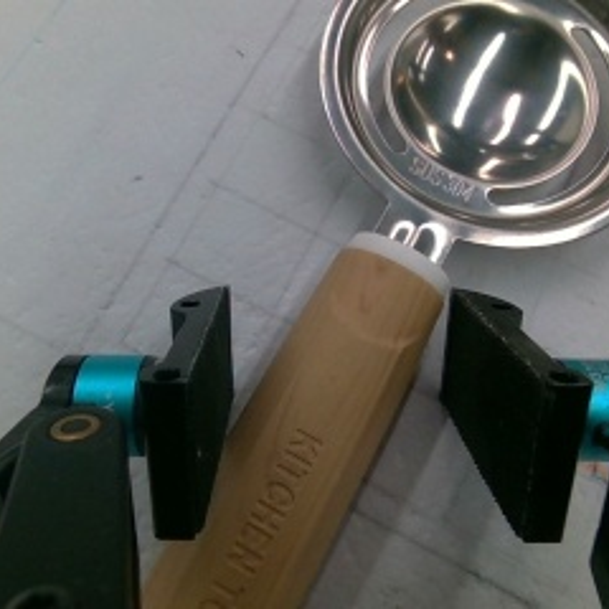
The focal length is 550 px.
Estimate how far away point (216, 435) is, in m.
0.09
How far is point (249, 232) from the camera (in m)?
0.12
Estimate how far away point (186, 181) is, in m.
0.12
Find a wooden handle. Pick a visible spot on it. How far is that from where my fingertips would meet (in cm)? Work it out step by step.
Where the fingertips would meet: pixel (334, 341), depth: about 11.4 cm
Wooden handle: pixel (308, 445), depth: about 8.8 cm
Forward = object depth - fingertip depth = 8.8 - 11.4 = -2.6 cm
Right of the fingertips: about -0.6 cm
Down from the fingertips: about 1.5 cm
Distance = sqrt(forward^2 + right^2 + down^2) = sqrt((-2.6)^2 + (-0.6)^2 + 1.5^2) = 3.1 cm
